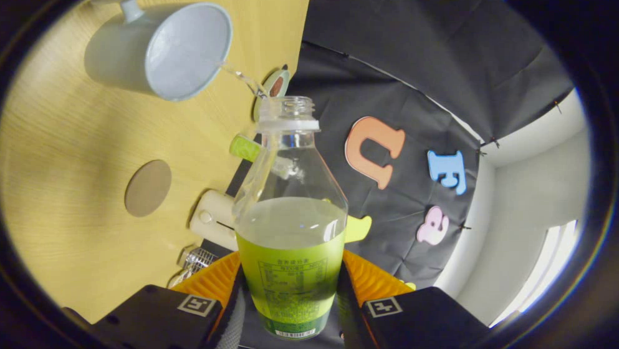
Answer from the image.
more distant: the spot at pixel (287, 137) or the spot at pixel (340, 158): The spot at pixel (340, 158).
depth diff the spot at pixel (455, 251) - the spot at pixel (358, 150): 0.191 m.
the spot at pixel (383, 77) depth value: 0.855 m.
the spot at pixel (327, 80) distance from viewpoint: 0.808 m.
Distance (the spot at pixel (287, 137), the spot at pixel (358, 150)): 0.787 m.
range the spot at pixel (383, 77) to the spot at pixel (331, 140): 0.486 m.
